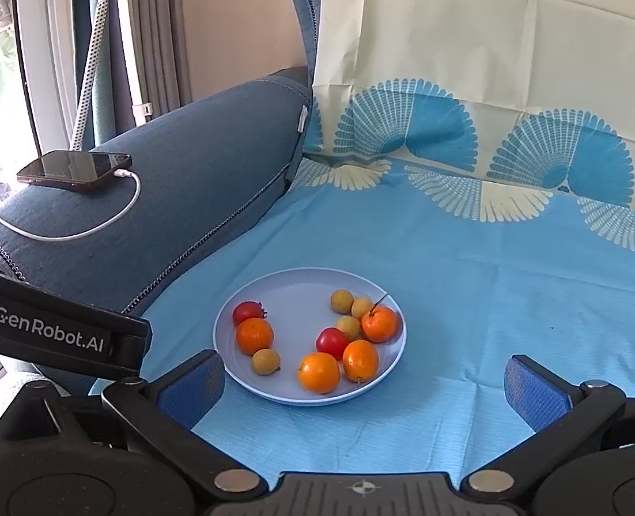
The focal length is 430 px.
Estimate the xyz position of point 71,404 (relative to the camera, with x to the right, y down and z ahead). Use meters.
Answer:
(-0.057, 0.033, 0.083)

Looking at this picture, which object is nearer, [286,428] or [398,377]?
[286,428]

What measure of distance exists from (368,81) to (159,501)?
30.46 inches

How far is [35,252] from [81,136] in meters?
0.562

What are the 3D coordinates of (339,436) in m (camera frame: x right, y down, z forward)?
(0.017, 0.157, 0.359)

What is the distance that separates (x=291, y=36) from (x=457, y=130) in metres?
0.513

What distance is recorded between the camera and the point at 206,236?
57.8 centimetres

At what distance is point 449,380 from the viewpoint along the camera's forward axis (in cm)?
40.1

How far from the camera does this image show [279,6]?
924mm

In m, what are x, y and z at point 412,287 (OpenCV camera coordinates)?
(0.117, 0.037, 0.526)

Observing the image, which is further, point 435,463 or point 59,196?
point 59,196

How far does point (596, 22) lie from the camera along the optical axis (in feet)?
1.770

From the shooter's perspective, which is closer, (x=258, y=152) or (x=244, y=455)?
(x=244, y=455)

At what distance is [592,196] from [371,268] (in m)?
0.443

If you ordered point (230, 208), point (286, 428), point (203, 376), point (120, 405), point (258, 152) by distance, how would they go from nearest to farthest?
point (120, 405)
point (203, 376)
point (286, 428)
point (230, 208)
point (258, 152)

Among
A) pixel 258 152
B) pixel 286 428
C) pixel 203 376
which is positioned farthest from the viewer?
pixel 258 152

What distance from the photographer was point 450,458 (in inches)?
12.93

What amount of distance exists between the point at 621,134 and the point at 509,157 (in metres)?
0.217

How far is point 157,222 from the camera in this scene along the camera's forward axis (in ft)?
1.597

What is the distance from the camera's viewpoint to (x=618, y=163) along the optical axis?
2.007 ft

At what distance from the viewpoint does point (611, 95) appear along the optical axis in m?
0.577

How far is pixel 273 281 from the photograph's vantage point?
51.1 cm

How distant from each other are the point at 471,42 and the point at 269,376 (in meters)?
0.620
